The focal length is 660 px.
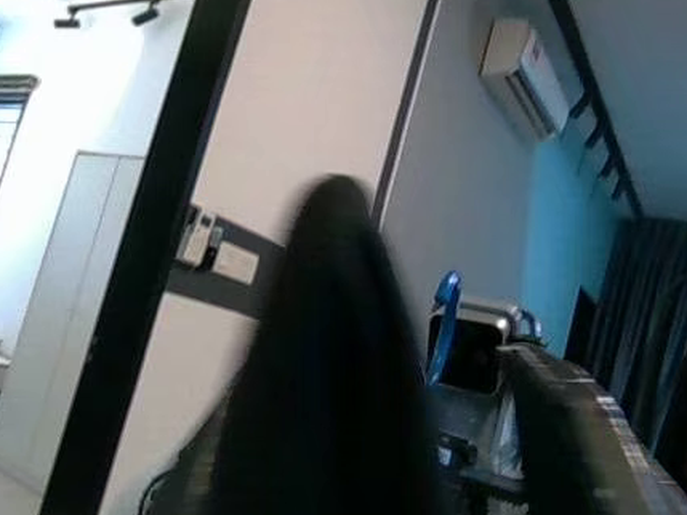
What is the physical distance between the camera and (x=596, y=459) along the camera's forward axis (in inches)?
3.01

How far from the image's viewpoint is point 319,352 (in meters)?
0.09

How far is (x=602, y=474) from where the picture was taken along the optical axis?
7.5 cm

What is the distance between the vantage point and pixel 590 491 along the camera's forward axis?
0.08 metres

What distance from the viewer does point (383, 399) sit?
8.6 centimetres

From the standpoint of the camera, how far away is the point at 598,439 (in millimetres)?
78

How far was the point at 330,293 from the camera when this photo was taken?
0.10 metres
